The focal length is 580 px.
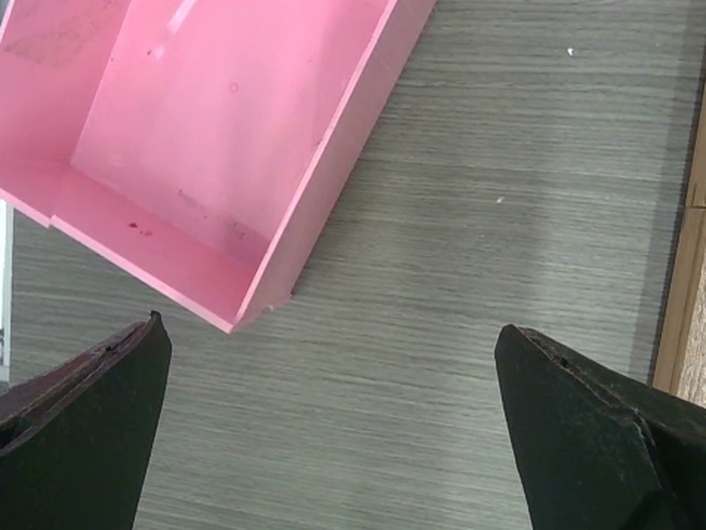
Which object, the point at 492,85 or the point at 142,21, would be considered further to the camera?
the point at 142,21

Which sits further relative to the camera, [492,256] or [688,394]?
[492,256]

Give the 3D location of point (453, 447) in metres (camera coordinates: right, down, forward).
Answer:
(0.050, 0.091, 0.290)

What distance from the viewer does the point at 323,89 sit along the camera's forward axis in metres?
0.282

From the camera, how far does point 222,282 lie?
262mm

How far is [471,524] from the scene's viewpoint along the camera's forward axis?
292 millimetres

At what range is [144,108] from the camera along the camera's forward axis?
0.996 ft

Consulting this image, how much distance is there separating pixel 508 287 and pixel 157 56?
212 millimetres

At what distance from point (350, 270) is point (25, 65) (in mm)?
174

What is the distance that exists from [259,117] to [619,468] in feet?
0.803

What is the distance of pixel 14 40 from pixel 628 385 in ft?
0.872

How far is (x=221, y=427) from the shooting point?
0.316 metres

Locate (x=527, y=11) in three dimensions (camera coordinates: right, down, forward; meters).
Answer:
(0.079, -0.115, 0.262)

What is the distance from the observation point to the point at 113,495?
0.112 metres

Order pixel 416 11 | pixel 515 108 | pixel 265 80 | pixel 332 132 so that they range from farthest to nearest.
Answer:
pixel 265 80, pixel 515 108, pixel 416 11, pixel 332 132

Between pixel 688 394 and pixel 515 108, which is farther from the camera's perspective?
pixel 515 108

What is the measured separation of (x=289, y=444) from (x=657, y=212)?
0.214m

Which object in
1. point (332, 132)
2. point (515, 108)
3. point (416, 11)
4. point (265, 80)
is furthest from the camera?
point (265, 80)

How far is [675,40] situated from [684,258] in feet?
0.310

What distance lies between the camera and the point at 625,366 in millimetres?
269

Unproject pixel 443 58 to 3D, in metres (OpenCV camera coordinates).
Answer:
(0.042, -0.097, 0.272)

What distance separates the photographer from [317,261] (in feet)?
0.967

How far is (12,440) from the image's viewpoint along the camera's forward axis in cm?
7.7
